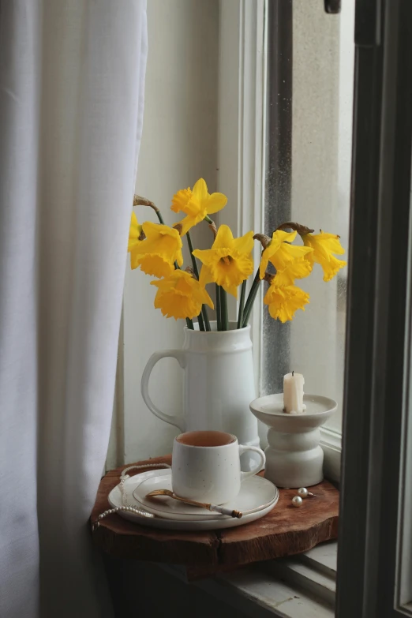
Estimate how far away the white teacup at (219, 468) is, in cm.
161.0
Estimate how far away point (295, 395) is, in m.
1.713
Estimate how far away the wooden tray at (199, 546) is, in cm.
158.3
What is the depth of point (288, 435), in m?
1.719
